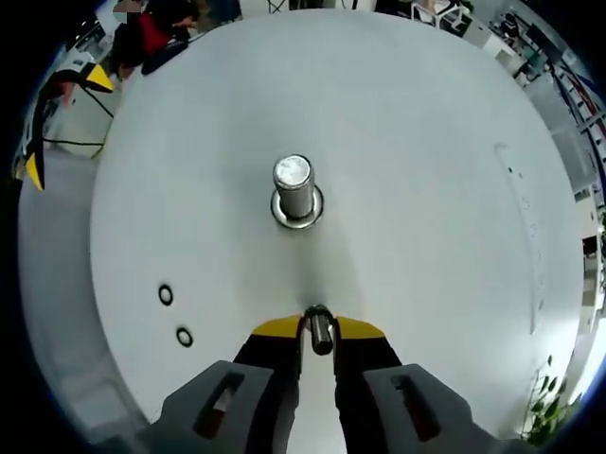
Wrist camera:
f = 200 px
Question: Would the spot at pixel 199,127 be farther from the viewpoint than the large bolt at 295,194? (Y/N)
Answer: Y

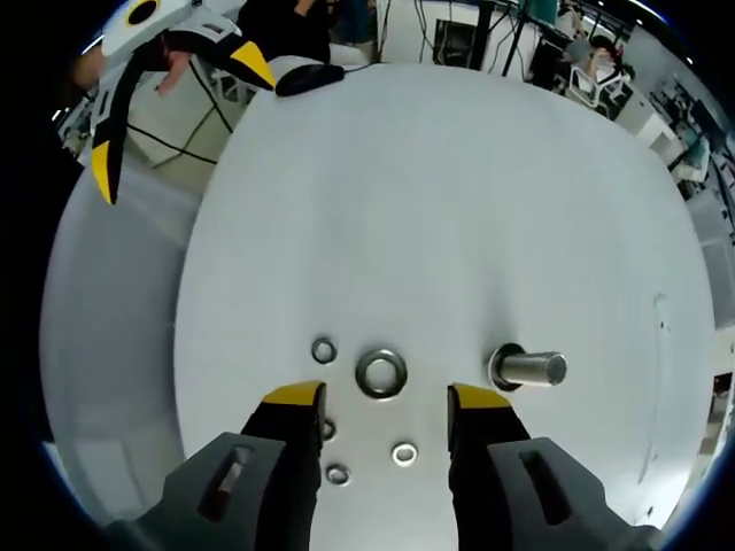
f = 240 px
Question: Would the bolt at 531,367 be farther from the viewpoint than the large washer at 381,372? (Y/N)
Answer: N

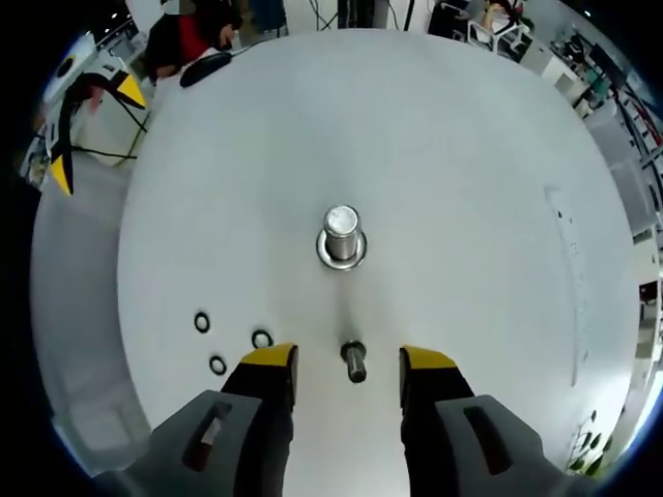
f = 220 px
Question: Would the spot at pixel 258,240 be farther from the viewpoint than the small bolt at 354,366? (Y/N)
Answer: Y

